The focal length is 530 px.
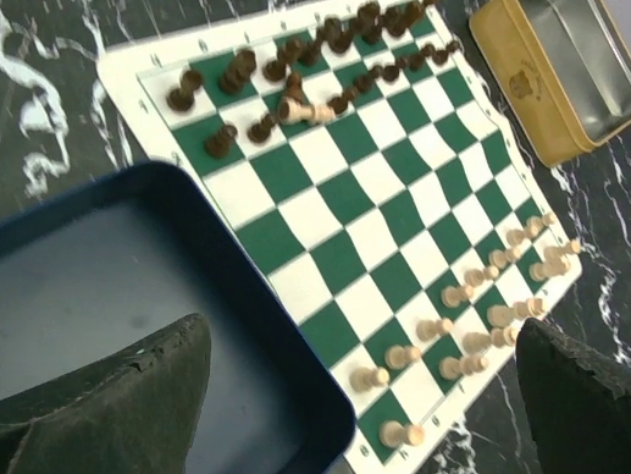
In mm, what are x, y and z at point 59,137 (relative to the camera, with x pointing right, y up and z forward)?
(-142, 55, 312)

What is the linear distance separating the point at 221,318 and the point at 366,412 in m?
0.117

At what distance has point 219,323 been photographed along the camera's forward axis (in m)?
0.319

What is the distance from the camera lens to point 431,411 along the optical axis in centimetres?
37.5

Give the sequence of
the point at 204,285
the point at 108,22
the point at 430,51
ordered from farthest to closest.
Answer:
the point at 430,51
the point at 108,22
the point at 204,285

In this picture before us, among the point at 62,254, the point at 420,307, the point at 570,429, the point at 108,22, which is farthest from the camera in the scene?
the point at 420,307

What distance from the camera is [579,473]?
0.318 ft

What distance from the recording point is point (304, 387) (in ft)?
1.030

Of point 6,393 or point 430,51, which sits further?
point 430,51

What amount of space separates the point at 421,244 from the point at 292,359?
0.164 meters

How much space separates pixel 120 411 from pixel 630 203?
26.10 inches

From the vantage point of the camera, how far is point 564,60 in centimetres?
61.7

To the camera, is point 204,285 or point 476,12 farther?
point 476,12

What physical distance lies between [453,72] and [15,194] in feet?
1.252

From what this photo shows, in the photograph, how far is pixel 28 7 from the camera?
1.071ft

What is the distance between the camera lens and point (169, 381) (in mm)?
119

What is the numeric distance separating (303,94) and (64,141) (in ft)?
0.521

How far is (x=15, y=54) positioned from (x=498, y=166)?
15.27 inches

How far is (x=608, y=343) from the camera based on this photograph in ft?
1.657

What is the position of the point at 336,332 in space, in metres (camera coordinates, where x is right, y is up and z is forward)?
(0.015, -0.065, 0.357)

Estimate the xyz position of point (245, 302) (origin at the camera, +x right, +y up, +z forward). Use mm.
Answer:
(-39, -38, 307)

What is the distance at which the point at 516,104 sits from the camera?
1.737 feet

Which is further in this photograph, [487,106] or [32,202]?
[487,106]
